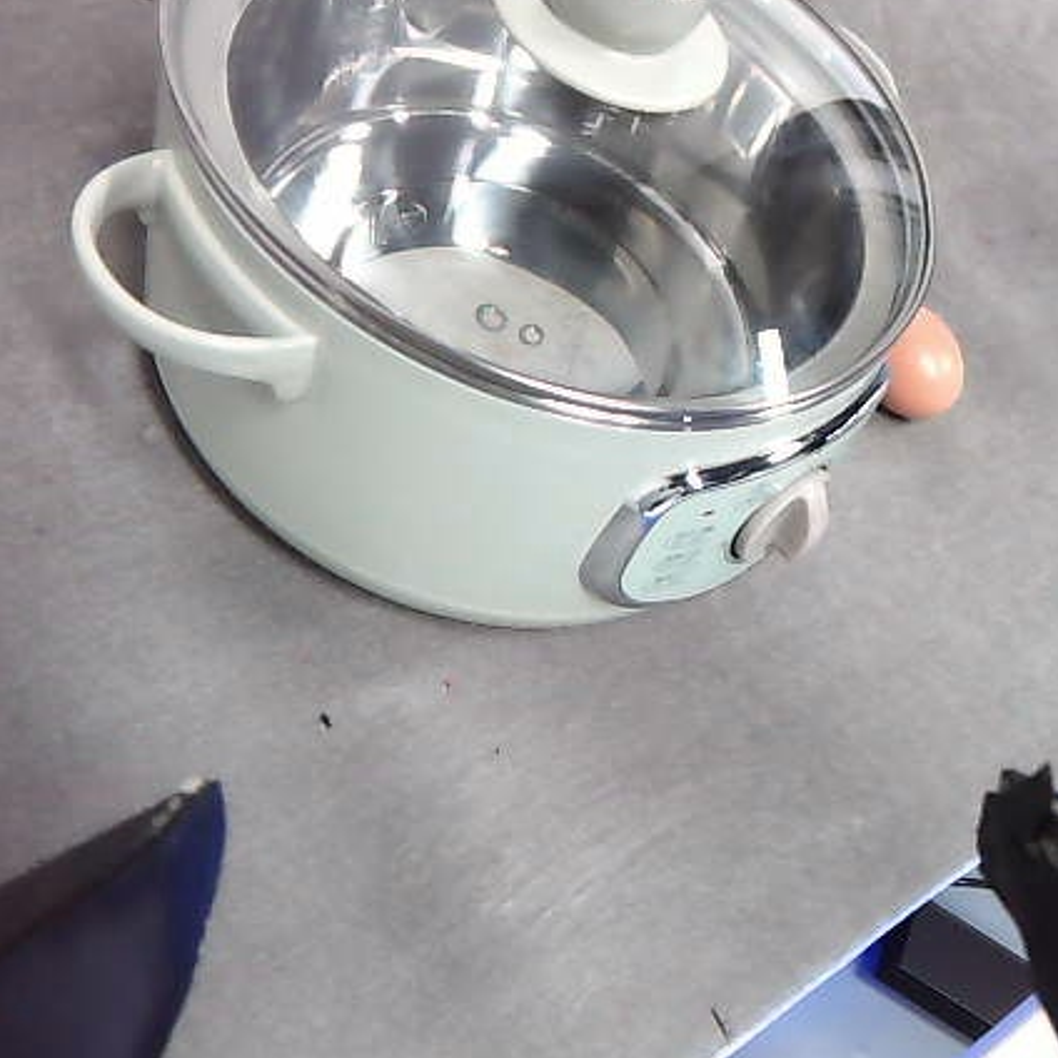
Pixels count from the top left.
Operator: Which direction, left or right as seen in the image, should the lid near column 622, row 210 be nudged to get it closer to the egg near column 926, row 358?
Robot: right
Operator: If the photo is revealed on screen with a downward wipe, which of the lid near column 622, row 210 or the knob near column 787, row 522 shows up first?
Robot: the lid
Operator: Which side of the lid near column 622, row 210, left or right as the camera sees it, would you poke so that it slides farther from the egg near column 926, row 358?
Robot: right
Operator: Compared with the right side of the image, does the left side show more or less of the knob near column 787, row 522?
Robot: less
